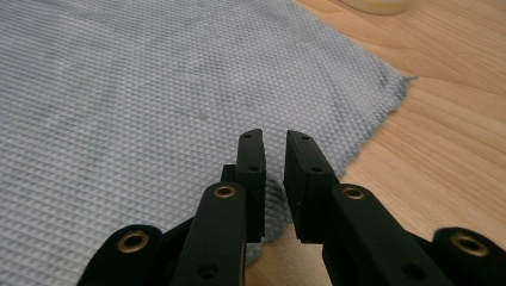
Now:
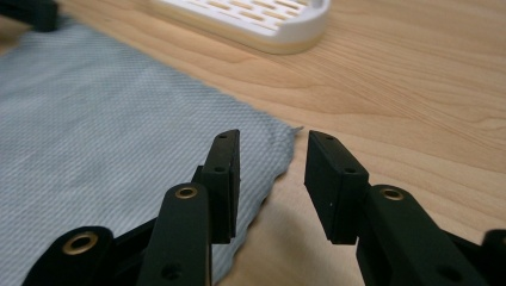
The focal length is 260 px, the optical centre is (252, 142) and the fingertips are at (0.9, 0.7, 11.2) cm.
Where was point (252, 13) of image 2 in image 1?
out of view
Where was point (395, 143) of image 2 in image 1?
[483, 113]
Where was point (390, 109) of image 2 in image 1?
[478, 82]
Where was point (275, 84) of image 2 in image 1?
[365, 39]
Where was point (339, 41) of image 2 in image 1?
[427, 12]
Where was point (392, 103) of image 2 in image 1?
[479, 77]
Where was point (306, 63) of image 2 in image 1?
[394, 26]
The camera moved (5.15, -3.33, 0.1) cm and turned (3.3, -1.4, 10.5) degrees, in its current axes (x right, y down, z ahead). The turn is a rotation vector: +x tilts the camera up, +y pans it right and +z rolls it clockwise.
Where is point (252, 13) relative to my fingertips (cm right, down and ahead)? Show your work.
Same point in image 1: out of view, so can't triangulate
Depth by eye ≈ 20.0 cm
Right of the camera = (x - centre x) * depth / focal length = (252 - 252) * 20.0 / 260 = 0.0 cm
Down from the camera = (y - centre y) * depth / focal length = (13 - 142) * 20.0 / 260 = -9.9 cm
From the fingertips = (right, down, depth) - fingertips = (0.0, -9.9, 20.0) - (0.9, 0.7, 11.2) = (-0.9, -10.6, 8.8) cm
Is that point where the fingertips would close? no
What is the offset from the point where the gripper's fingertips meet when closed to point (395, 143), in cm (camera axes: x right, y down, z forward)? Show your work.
Same point in image 1: (483, 113)
Lens distortion: small
Corrected for the turn = (483, 113) rotated by (-3.3, 1.4, -10.5) degrees = (484, 85)
Disparity in x = 484 - 395 = 89 px
Pixels from centre = 484 - 252 = 232 px
Depth = (focal length * move right - pixels from centre * move ahead) / disparity = (260 * 5.15 - 232 * 0.1) / 89 = (1339 - 23.2) / 89 = 1315.8 / 89 = 14.8 cm
Right of the camera = (x - centre x) * depth / focal length = (395 - 252) * 14.8 / 260 = 8.1 cm
Down from the camera = (y - centre y) * depth / focal length = (143 - 142) * 14.8 / 260 = 0.1 cm
From the fingertips = (right, down, depth) - fingertips = (8.1, 0.1, 14.8) - (0.9, 0.7, 11.2) = (7.2, -0.6, 3.6) cm
Is that point where the fingertips would close? no
